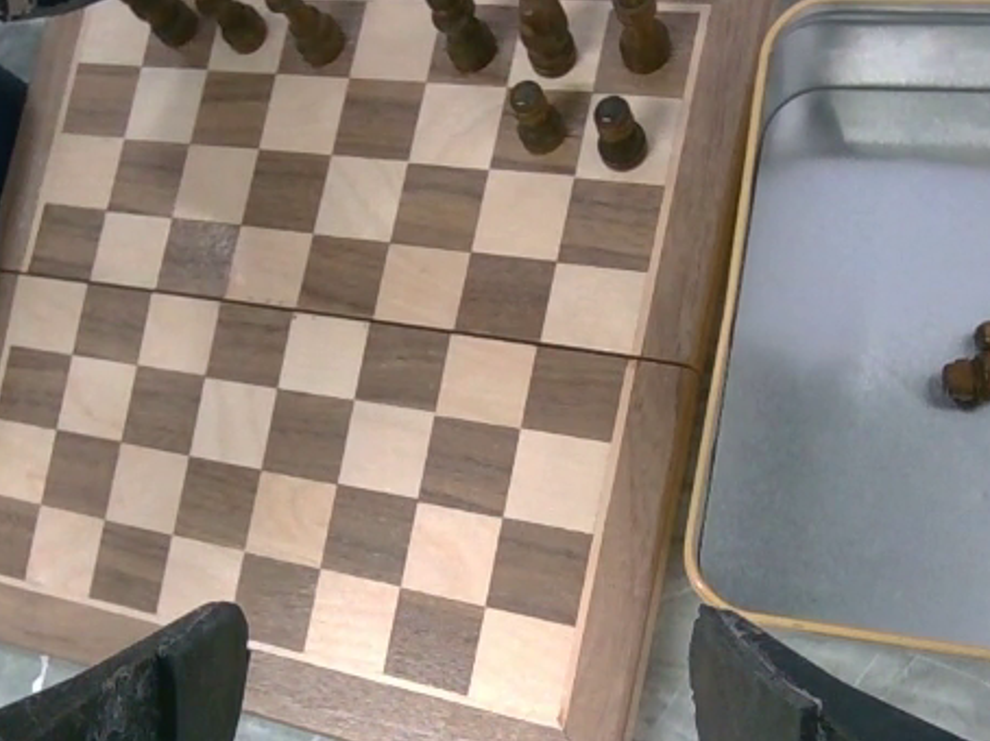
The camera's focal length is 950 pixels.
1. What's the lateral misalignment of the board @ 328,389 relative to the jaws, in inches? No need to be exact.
Looks like 2 in left.
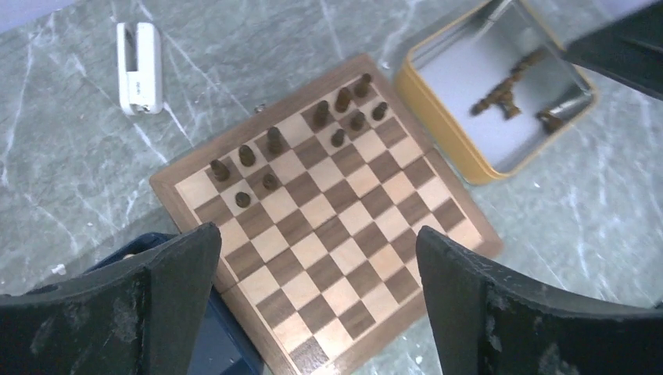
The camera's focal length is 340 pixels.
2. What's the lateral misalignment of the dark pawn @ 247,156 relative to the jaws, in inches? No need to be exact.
Looks like 3 in left.
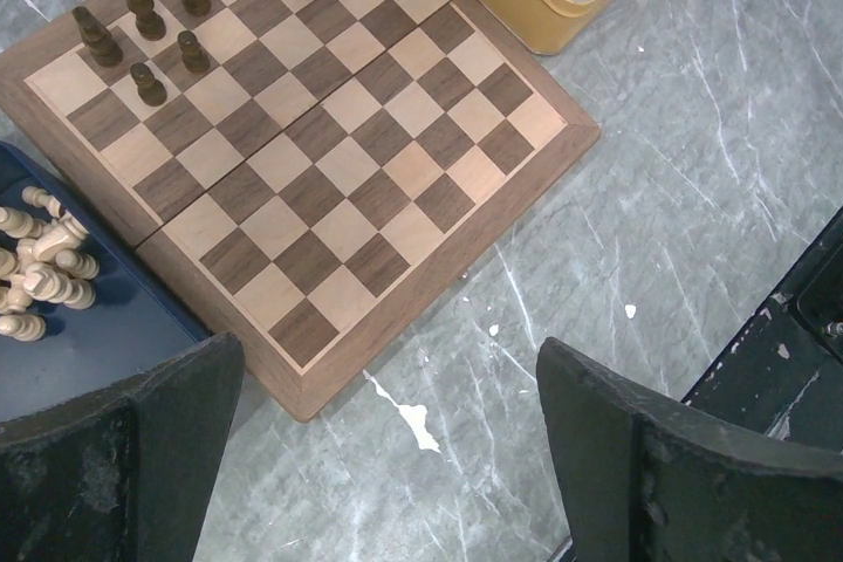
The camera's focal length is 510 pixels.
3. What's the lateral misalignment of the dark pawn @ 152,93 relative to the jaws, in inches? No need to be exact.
Looks like 6 in left.
